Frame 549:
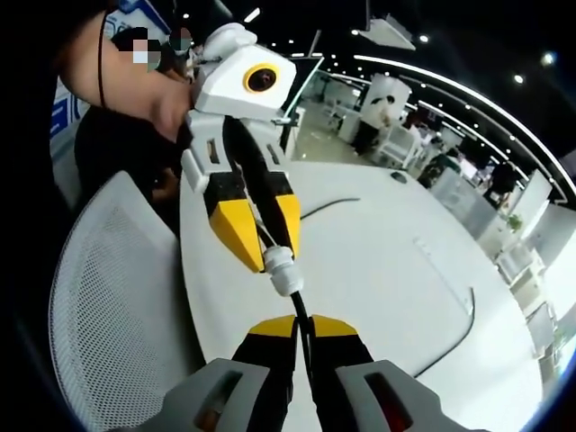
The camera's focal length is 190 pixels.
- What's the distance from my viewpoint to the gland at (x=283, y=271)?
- 11.4 cm
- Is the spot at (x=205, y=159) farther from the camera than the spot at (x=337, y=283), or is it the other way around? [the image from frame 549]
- the spot at (x=337, y=283)
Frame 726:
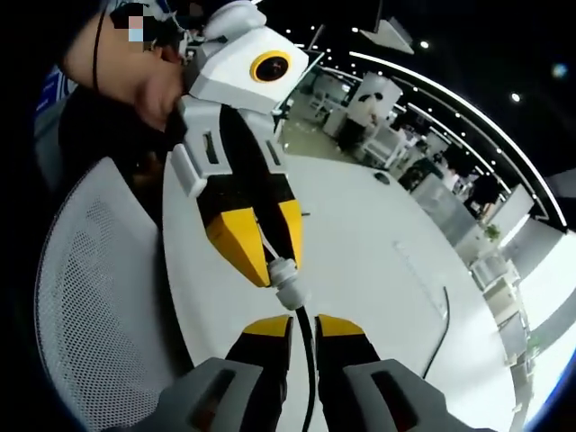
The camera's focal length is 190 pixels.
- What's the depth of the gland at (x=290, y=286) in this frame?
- 11.1 cm
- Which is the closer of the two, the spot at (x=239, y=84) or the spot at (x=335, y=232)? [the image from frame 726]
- the spot at (x=239, y=84)
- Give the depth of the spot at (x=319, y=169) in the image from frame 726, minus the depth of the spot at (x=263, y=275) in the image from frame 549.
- 36.8 cm
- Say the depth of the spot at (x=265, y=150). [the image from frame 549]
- 14.4 cm
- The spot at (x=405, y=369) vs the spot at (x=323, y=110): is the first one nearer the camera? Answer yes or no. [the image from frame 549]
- yes
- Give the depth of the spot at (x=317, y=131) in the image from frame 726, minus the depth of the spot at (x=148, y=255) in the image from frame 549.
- 350.7 cm
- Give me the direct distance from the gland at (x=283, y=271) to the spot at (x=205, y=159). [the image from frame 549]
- 8.7 cm
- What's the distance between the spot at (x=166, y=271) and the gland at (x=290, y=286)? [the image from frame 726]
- 24.2 cm
